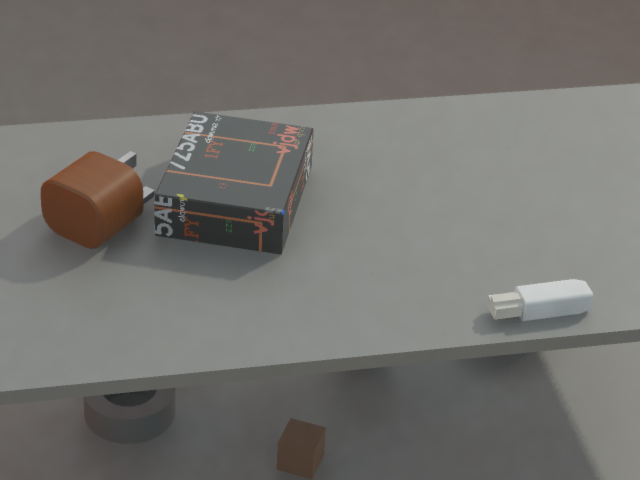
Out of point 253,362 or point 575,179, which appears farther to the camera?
point 575,179

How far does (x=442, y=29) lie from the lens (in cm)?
372.7

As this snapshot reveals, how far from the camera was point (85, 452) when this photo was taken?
2.933ft

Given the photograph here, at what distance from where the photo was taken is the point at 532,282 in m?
0.826

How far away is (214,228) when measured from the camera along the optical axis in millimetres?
832

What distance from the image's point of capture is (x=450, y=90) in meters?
3.504

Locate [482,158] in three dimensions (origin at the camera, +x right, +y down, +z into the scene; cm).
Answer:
(9.5, -4.7, 91.9)

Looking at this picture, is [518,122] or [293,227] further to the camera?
[518,122]

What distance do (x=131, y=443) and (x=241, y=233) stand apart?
154 mm

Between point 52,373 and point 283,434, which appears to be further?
point 283,434

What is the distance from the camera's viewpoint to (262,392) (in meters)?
0.942

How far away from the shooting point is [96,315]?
0.787m

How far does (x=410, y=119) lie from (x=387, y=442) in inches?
7.63

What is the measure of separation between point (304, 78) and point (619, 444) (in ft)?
8.682

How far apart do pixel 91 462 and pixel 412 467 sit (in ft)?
0.596

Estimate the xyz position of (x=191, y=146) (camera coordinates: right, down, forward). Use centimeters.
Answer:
(-7.0, -5.1, 86.4)

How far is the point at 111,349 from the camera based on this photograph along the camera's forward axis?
767 millimetres
